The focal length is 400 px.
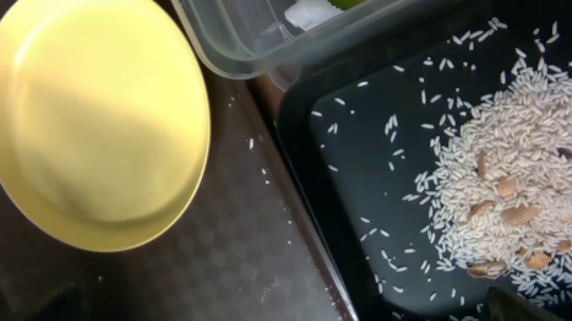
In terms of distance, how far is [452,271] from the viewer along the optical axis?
0.786 feet

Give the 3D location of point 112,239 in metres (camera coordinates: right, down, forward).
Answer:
(-0.129, 0.058, 0.289)

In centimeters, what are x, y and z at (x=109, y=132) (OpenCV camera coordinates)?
(-12.7, -2.0, 28.4)

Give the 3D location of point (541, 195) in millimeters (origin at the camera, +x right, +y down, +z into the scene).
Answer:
(142, 19, 220)

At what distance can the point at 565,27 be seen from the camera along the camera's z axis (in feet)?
0.687

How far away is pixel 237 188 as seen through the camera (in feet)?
0.874

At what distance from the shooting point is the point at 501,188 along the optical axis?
0.224 m

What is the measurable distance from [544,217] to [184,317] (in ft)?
0.808

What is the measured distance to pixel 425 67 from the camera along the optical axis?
228mm

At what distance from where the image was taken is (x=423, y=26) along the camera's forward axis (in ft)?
0.741

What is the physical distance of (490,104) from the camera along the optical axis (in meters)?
0.222

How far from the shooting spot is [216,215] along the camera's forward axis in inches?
10.76

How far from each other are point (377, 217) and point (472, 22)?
122mm

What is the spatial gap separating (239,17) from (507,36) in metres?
0.151

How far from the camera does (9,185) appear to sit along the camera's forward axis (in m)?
0.294

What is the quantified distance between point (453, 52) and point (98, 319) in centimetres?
32.0

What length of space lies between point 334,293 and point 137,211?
152 mm

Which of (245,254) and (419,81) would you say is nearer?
(419,81)

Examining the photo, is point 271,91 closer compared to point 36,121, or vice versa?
point 271,91

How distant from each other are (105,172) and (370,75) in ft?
0.651

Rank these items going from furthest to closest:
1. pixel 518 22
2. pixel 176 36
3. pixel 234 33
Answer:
pixel 176 36
pixel 518 22
pixel 234 33

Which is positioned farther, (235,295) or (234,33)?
(235,295)

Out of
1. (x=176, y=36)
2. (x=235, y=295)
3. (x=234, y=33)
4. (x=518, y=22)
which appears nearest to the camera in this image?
(x=234, y=33)
